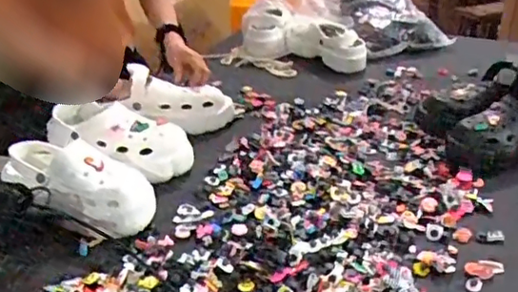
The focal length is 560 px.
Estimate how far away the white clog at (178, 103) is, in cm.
105.6
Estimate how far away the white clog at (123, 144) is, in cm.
97.6
